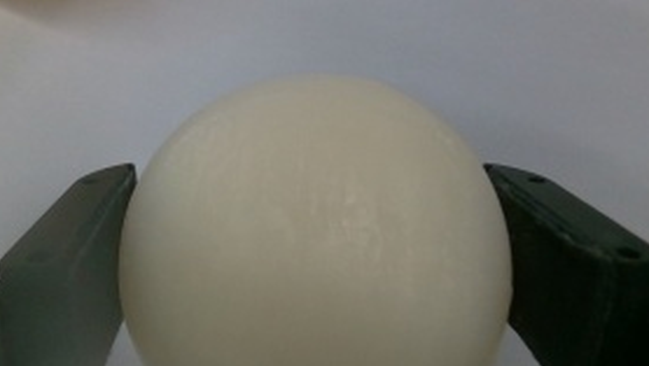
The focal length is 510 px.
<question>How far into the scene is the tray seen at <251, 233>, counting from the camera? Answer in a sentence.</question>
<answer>I can't spot any tray.</answer>
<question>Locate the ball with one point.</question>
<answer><313, 257></answer>
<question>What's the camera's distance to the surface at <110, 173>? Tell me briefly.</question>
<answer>Looks like 8.9 cm.</answer>
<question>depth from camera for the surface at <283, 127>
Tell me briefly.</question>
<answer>7.8 cm or so.</answer>
